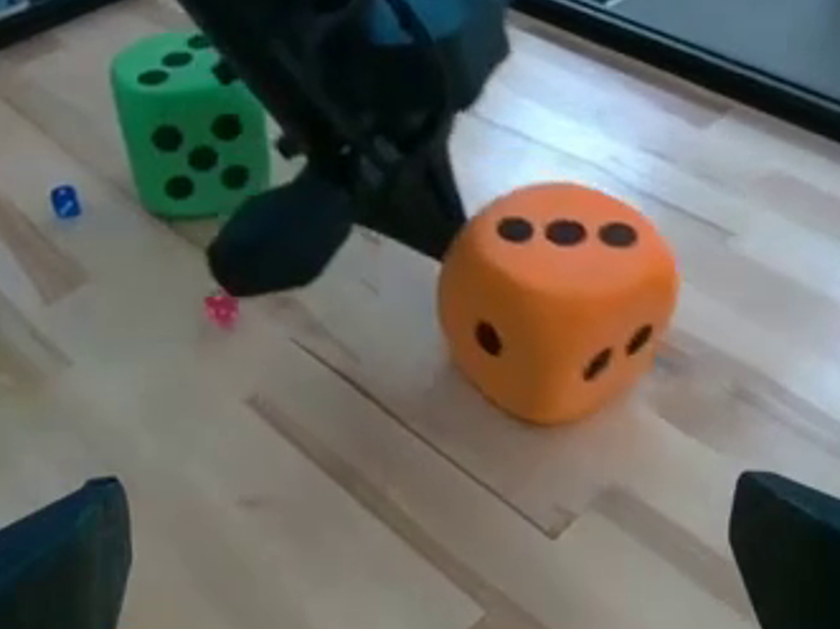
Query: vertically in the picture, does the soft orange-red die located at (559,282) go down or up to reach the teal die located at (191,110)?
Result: up
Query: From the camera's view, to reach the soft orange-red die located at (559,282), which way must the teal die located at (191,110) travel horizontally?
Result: right
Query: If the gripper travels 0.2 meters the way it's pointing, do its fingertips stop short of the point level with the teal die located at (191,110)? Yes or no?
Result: yes
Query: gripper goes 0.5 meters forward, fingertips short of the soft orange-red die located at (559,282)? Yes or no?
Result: no
